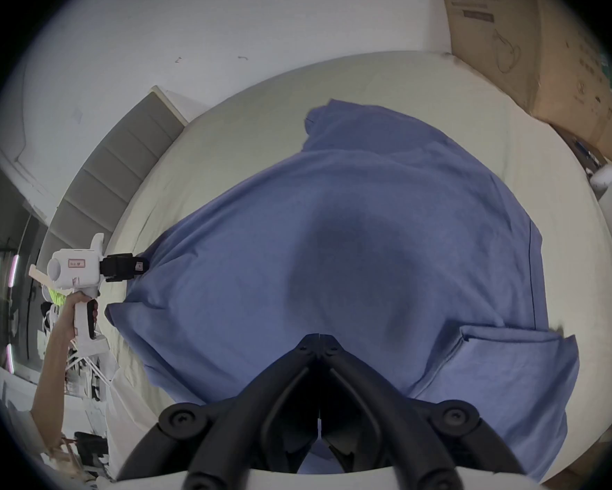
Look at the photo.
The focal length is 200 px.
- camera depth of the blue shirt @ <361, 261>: 168 mm.
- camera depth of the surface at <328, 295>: 166 mm.
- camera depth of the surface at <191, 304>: 220 mm.
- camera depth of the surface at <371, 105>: 279 mm.
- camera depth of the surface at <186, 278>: 243 mm.
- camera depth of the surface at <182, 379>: 169 mm.
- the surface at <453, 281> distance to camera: 128 mm.
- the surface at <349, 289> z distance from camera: 162 mm.
